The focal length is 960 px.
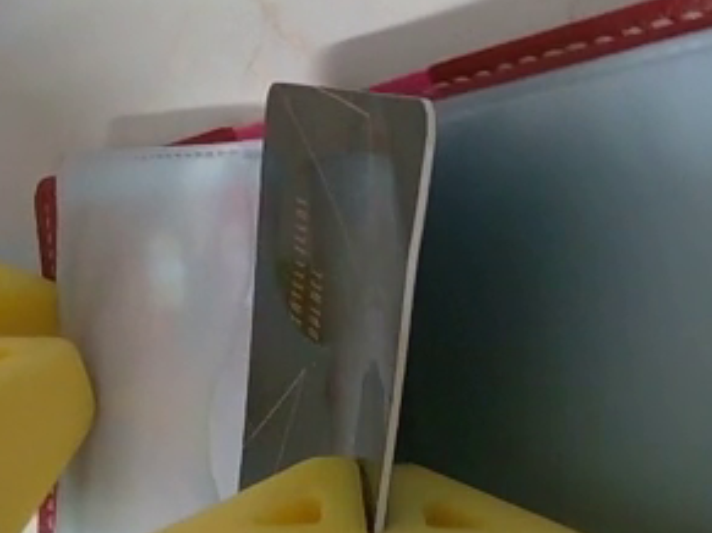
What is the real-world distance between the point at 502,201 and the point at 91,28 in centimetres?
10.2

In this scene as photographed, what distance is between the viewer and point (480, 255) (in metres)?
0.10

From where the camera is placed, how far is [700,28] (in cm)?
8.4

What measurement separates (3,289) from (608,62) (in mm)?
113

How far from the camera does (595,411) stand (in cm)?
9.3

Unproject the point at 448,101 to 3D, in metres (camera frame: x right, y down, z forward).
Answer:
(0.010, -0.018, 0.105)

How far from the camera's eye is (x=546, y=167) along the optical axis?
0.10m

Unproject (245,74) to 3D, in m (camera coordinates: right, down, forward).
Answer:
(-0.016, -0.028, 0.138)

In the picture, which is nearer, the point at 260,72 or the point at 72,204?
the point at 260,72

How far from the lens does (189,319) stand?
139 millimetres

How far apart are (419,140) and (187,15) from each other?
0.263 feet

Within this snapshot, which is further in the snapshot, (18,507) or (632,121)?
(18,507)

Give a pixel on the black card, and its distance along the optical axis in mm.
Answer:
[321,294], 102 mm

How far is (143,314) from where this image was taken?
0.487ft

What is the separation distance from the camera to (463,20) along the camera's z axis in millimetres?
108

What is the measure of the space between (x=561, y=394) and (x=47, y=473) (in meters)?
0.09

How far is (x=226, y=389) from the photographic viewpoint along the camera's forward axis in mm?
133

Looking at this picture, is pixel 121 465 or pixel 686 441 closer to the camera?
pixel 686 441
